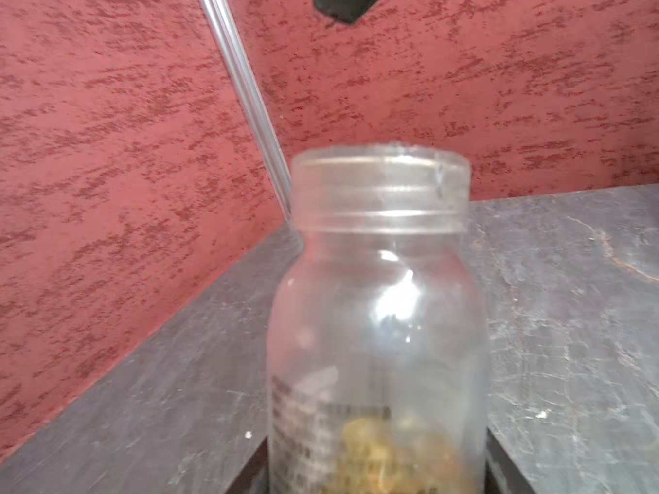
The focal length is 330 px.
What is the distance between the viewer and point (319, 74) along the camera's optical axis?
653mm

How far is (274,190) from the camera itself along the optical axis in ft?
2.640

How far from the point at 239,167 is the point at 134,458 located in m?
0.515

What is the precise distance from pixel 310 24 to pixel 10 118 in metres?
0.444

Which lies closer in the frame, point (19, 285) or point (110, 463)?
point (110, 463)

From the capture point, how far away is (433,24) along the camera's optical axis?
0.518 m

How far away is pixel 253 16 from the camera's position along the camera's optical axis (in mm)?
663

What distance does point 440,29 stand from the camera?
0.516 meters

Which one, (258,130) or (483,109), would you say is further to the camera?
(258,130)

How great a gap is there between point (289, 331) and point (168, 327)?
20.80 inches

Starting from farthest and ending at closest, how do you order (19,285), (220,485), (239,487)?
(19,285) → (220,485) → (239,487)

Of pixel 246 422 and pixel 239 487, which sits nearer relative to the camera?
pixel 239 487

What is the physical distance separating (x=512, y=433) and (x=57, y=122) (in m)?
0.602

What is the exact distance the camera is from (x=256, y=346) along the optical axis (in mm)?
415

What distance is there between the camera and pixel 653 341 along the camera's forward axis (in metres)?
0.230

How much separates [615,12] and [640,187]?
0.226m

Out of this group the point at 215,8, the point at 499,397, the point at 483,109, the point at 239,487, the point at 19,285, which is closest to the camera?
the point at 239,487

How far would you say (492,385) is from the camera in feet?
0.834

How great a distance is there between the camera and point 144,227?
0.558 meters

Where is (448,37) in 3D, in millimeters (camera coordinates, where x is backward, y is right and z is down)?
(-516, 193, -316)

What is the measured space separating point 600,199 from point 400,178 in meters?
0.531

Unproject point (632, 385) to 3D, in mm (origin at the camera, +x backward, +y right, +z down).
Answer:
(-211, 225, 96)

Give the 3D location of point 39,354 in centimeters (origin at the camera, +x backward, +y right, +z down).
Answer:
(-45.1, -34.6, 12.2)
